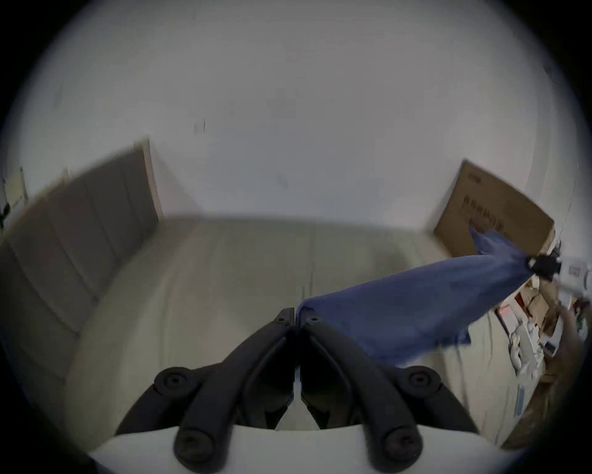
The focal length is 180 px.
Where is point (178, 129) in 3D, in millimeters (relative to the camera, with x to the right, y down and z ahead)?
(-451, -415, 489)

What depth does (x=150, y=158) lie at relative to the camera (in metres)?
0.527

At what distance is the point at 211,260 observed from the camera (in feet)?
1.570

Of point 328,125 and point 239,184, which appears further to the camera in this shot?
point 239,184

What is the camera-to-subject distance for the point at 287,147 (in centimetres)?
58.8

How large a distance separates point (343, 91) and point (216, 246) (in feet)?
2.278

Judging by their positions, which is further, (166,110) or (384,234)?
(384,234)

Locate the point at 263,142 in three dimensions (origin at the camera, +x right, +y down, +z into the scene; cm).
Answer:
(-11.9, -34.5, 57.0)

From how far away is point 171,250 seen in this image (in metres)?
0.484

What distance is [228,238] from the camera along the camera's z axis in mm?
577

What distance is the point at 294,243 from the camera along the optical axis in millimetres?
603

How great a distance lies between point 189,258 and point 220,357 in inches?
12.59

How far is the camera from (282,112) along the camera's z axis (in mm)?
508

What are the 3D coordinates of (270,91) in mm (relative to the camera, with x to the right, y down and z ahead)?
(-87, -499, 457)

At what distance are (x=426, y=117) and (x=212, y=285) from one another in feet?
3.311

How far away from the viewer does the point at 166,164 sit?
0.562 metres

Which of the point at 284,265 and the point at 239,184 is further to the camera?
the point at 239,184

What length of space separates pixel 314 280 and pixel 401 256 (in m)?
0.399

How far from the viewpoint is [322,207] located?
29.51 inches

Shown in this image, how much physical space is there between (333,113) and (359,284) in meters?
0.582

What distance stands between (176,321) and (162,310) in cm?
5.2
